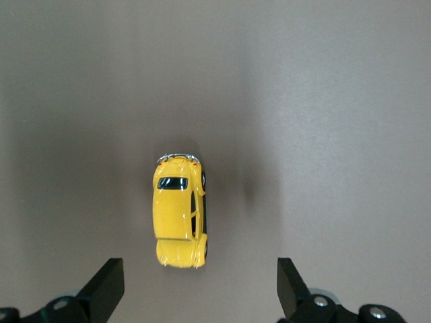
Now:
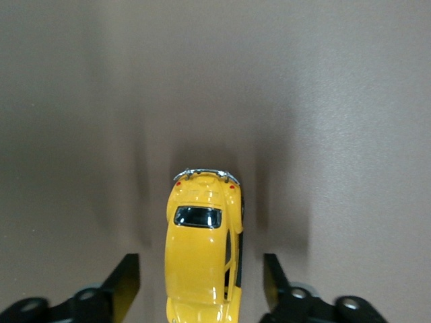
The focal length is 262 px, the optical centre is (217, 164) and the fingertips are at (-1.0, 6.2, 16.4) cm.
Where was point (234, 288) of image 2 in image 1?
[201, 233]
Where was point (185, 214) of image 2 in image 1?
[164, 182]
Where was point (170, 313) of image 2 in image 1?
[158, 252]
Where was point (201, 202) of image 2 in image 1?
[174, 174]
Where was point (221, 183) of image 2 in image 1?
[188, 162]
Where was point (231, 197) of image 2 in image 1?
[194, 171]
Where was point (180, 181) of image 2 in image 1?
[161, 162]
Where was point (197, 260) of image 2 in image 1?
[173, 210]
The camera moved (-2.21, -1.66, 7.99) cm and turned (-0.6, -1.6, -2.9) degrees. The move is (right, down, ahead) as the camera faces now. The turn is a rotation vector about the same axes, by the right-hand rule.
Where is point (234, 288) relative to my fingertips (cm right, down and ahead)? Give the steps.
Match in image 1: (201, 233)
Lens distortion: small
Corrected for the turn = (201, 233) rotated by (0.6, 1.6, 2.9) degrees = (205, 229)
Shift in y = 229 - 288 = -59 px
Pixels from centre = 229 - 164 = 65 px
Depth = (focal length * move down - pixels from centre * move ahead) / shift = (262 * (-1.66) - 65 * 7.99) / (-59) = (-434.92 - 519.35) / (-59) = -954.27 / (-59) = 16.2 cm
Right of the camera = (x - centre x) * depth / focal length = (234 - 217) * 16.2 / 262 = 1.1 cm
Down from the camera = (y - centre y) * depth / focal length = (288 - 164) * 16.2 / 262 = 7.7 cm
Offset = (right, down, depth) - fingertips = (1.1, 7.7, 16.2) - (-1.0, 6.2, 16.4) = (2.1, 1.5, -0.2) cm
Between the fingers? maybe
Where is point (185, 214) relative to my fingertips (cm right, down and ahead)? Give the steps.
Match in image 1: (164, 182)
Lens distortion: small
Corrected for the turn = (164, 182) rotated by (0.6, 1.6, 2.9) degrees = (171, 177)
Shift in y = 177 - 214 = -37 px
Pixels from centre = 177 - 164 = 13 px
Depth = (focal length * move down - pixels from centre * move ahead) / shift = (262 * (-1.66) - 13 * 7.99) / (-37) = (-434.92 - 103.87) / (-37) = -538.79 / (-37) = 14.6 cm
Right of the camera = (x - centre x) * depth / focal length = (185 - 217) * 14.6 / 262 = -1.8 cm
Down from the camera = (y - centre y) * depth / focal length = (214 - 164) * 14.6 / 262 = 2.8 cm
Offset = (right, down, depth) - fingertips = (-1.8, 2.8, 14.6) - (-1.0, 6.2, 16.4) = (-0.8, -3.4, -1.8) cm
Between the fingers? no
